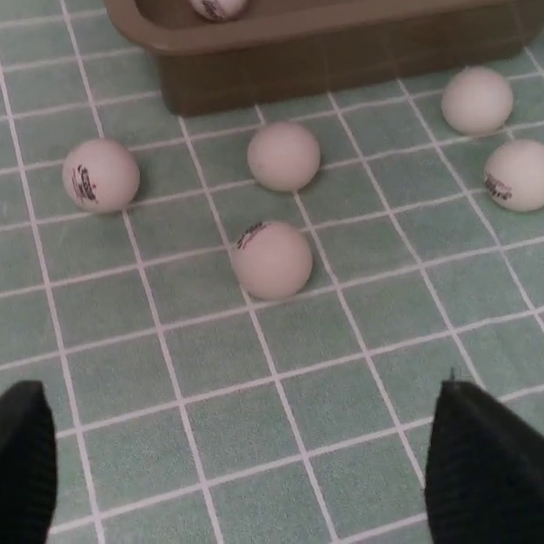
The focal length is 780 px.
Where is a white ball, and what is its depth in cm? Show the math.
Location: (102, 167)
Opposite edges: (63, 175), (139, 175)
Size in the image = 139 − 63 = 76 px
Real size ≈ 3.9 cm
Depth = focal length × real size / size in the image = 780 × 3.9 / 76 = 40.0 cm
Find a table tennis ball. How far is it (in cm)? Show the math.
Location: (271, 251)
Opposite edges: (236, 278), (308, 242)
Size in the image = √((308 − 236)² + (278 − 242)²) = 80 px
Real size ≈ 3.9 cm
Depth = focal length × real size / size in the image = 780 × 3.9 / 80 = 38.0 cm
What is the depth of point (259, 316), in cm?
39.6
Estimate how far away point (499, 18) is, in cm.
45.6
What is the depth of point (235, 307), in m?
0.397
